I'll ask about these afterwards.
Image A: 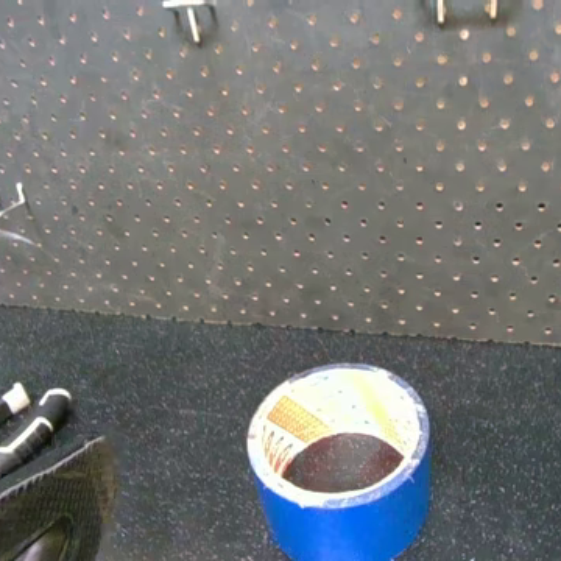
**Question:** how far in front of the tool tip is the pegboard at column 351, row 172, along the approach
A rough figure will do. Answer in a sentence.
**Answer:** Counting only the direction the gripper points, the pegboard at column 351, row 172 is ahead of the jaw tips by 26 centimeters.

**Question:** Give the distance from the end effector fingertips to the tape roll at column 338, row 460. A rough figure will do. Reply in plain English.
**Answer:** Straight-line range from the fingertips to the tape roll at column 338, row 460: 20 centimeters.

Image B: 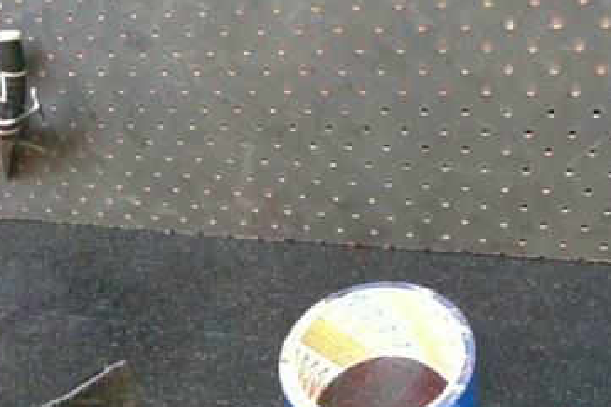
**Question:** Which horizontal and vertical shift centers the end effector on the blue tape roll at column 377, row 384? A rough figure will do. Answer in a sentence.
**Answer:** In the plane normal to the approach direction, the tool must move to align with the blue tape roll at column 377, row 384 by 1 centimeter left and 15 centimeters down.

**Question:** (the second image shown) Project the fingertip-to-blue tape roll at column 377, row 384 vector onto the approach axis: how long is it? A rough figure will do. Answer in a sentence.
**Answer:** For the fingertips to be even with the blue tape roll at column 377, row 384, the arm must advance 14 centimeters.

